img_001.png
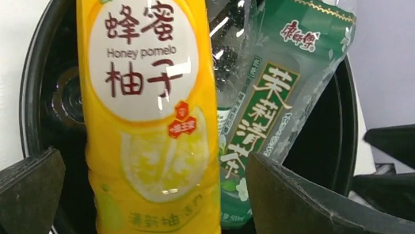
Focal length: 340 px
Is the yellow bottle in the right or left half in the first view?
left

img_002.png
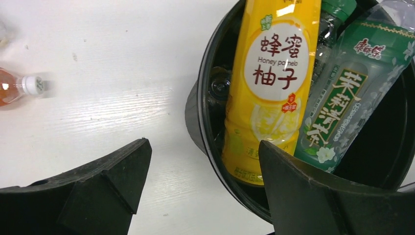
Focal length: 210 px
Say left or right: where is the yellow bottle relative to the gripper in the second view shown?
right

